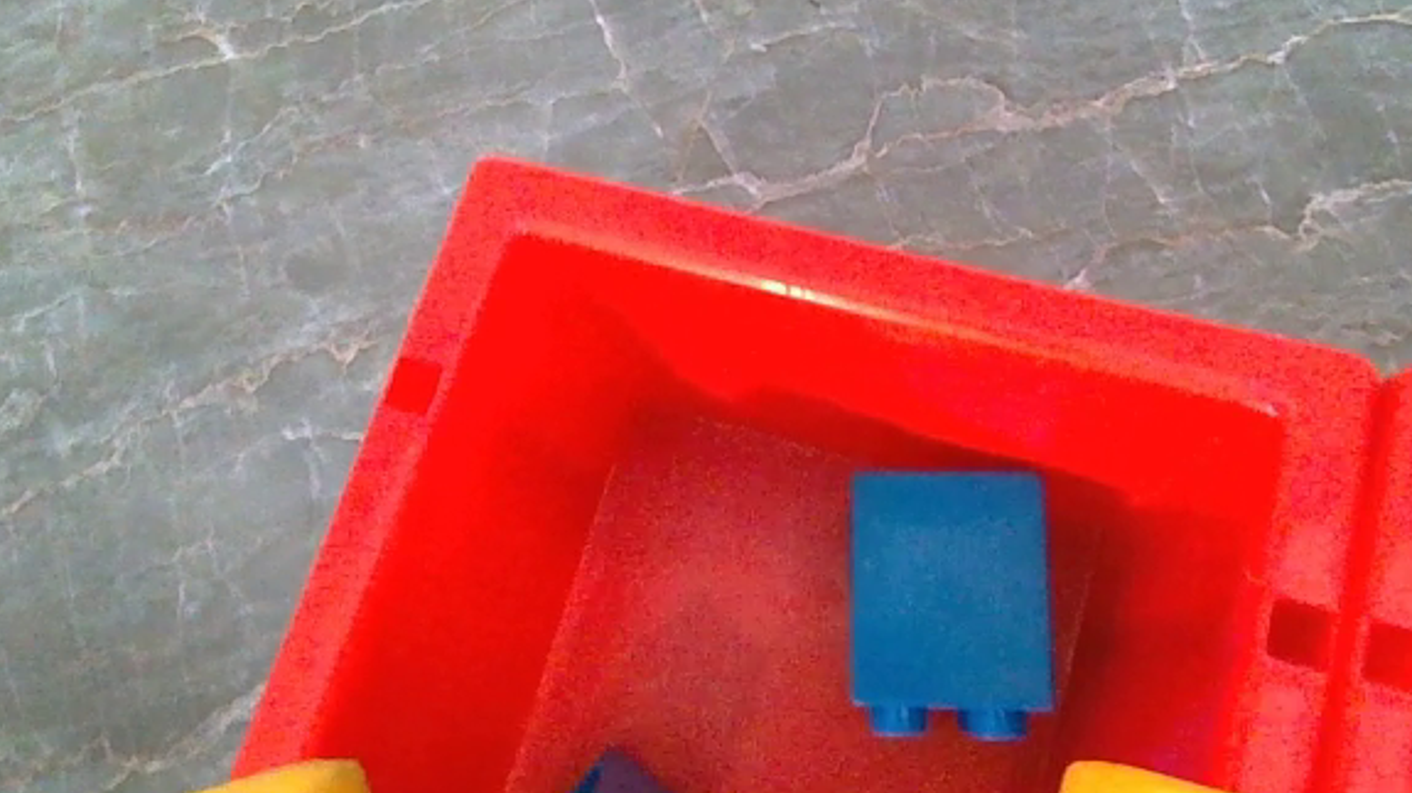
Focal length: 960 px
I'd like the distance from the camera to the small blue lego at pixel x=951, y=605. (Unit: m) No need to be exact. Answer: 0.15 m.
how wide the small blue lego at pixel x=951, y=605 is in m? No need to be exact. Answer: 0.03 m.
